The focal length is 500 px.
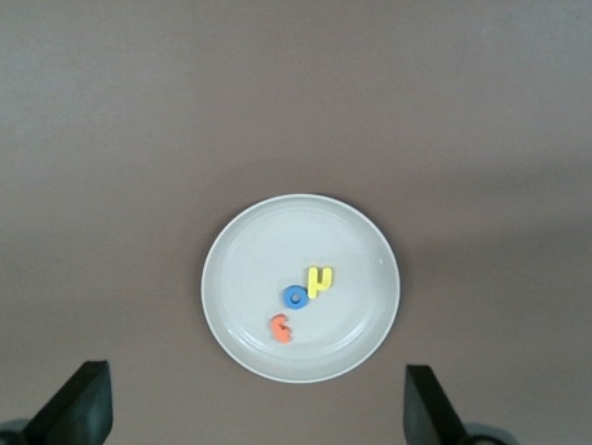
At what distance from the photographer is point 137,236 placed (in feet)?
1.692

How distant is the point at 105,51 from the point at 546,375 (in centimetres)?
57.1

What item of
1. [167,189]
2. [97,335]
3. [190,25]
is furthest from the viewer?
[97,335]

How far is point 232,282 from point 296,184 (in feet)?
0.399

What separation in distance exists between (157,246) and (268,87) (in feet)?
0.650

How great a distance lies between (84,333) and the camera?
538 millimetres

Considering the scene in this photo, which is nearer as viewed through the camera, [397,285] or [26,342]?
[397,285]

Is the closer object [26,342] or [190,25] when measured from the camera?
[190,25]

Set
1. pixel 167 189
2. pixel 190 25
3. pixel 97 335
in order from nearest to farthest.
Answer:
pixel 190 25
pixel 167 189
pixel 97 335

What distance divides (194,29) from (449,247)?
337mm

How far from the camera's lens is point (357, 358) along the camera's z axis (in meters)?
0.525

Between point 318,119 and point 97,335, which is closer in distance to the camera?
point 318,119

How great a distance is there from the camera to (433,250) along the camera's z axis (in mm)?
521

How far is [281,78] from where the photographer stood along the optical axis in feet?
1.582

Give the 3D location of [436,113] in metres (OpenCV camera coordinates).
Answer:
(0.139, -0.109, 0.491)

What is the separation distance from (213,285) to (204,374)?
10.8 cm

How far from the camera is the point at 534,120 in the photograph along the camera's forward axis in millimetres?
493

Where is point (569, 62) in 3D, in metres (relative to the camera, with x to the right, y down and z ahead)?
(0.269, -0.157, 0.481)

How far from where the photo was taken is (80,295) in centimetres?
52.9

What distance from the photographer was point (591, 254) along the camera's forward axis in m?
0.523

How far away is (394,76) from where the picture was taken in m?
0.483

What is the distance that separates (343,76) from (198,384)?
0.359 metres

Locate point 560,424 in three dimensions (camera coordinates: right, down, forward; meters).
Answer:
(0.293, 0.224, 0.564)
